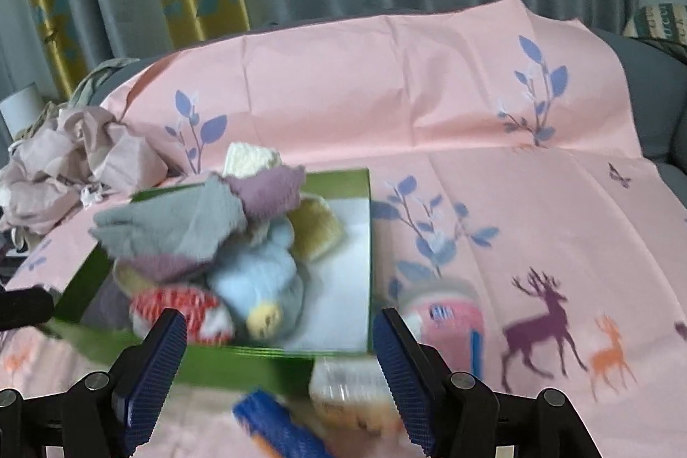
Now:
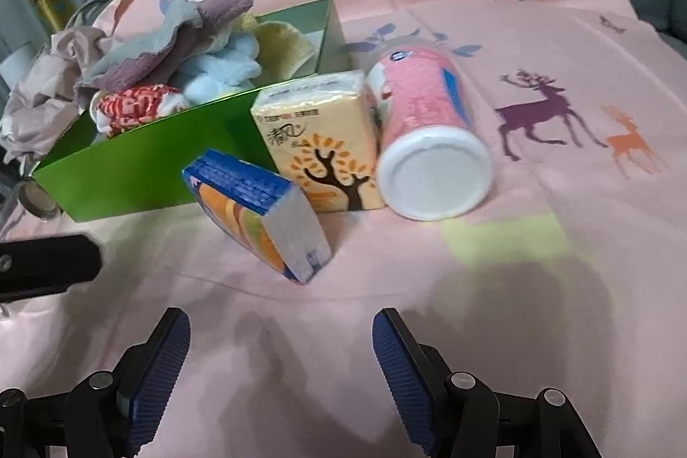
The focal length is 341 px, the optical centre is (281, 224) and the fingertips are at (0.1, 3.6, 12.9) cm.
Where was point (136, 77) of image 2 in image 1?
[174, 276]
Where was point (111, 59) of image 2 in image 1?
[137, 217]
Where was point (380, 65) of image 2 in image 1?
[417, 316]
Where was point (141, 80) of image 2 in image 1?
[178, 277]
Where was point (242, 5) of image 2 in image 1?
[288, 206]
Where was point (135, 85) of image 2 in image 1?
[173, 282]
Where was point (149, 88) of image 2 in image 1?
[190, 299]
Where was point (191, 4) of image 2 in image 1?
[236, 199]
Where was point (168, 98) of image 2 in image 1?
[211, 316]
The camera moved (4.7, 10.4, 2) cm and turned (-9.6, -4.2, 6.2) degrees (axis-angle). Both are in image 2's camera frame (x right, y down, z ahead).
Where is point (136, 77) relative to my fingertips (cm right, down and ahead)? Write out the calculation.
Match in image 1: (174, 276)
Lens distortion: too large to triangulate
Depth ≈ 20.5 cm
Right of the camera ≈ -10.0 cm
Down from the camera ≈ -10.1 cm
Offset = (right, down, depth) - fingertips = (-10.0, -10.1, 20.5) - (0.1, 3.6, 12.9) = (-10.1, -13.7, 7.6) cm
Between the fingers? no
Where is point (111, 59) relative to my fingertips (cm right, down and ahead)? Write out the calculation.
Match in image 1: (137, 217)
Lens distortion: too large to triangulate
Depth ≈ 25.0 cm
Right of the camera ≈ -15.1 cm
Down from the camera ≈ -14.7 cm
Offset = (right, down, depth) - fingertips = (-15.1, -14.7, 25.0) - (0.1, 3.6, 12.9) = (-15.2, -18.3, 12.1) cm
Between the fingers? no
